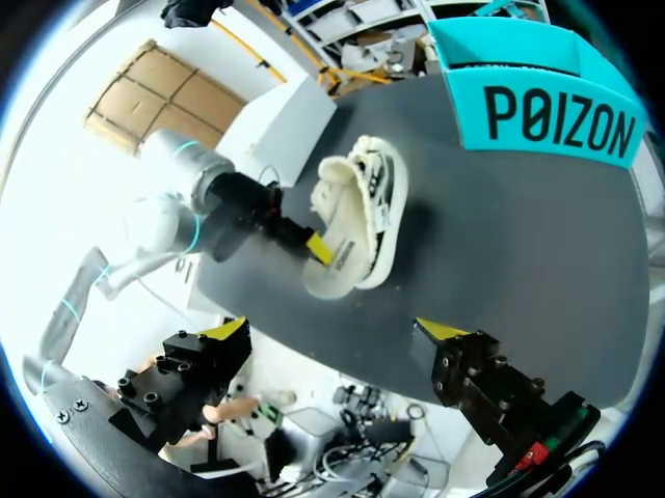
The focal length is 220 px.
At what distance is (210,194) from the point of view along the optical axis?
0.242 metres

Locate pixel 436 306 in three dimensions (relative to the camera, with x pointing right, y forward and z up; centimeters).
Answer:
(13.4, 25.5, -7.8)

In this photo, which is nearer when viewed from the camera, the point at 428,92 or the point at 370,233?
the point at 370,233

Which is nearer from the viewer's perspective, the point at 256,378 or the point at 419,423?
the point at 419,423

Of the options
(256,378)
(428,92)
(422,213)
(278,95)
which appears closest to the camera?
(422,213)

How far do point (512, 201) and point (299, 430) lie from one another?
3.542ft

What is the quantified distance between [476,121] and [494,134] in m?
0.037

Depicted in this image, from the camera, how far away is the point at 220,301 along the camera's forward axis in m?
0.550

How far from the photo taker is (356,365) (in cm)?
28.6

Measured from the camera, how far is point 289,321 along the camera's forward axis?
38.6 centimetres

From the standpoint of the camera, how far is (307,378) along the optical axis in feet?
3.693

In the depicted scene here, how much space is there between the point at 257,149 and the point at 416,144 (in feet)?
1.056

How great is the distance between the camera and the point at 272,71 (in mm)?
1134

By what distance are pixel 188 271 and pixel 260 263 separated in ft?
3.154

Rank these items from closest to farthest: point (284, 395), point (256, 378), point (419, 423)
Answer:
point (419, 423) → point (284, 395) → point (256, 378)

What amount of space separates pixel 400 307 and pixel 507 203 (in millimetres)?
216

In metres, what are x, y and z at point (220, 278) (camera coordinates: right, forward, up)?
(-0.331, 0.585, -0.095)

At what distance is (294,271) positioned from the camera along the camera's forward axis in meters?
0.419

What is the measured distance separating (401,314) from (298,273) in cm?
21.1

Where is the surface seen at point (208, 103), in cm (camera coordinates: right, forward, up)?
(-92.1, 117.3, 105.7)

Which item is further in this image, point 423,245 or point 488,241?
point 423,245

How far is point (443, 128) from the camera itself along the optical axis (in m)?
0.333

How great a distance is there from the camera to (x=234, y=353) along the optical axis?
0.086 m
